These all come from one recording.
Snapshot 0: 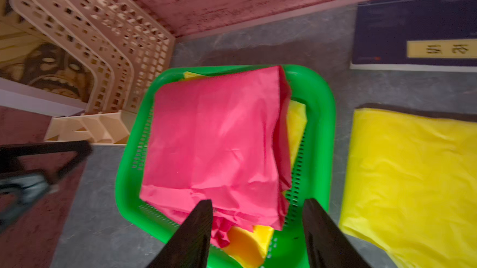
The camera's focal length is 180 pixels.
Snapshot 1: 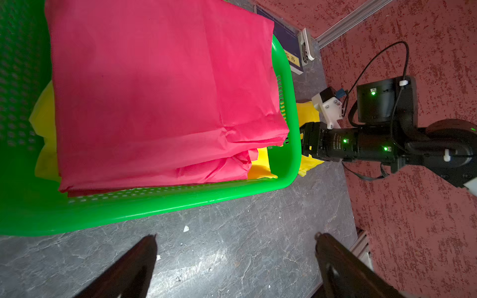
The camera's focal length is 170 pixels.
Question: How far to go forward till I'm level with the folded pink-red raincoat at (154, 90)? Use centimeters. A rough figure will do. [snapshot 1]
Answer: 10 cm

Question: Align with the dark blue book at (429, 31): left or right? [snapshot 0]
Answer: Right

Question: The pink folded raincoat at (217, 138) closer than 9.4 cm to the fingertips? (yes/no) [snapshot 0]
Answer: No

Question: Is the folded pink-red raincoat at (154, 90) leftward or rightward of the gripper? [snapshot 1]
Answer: Left

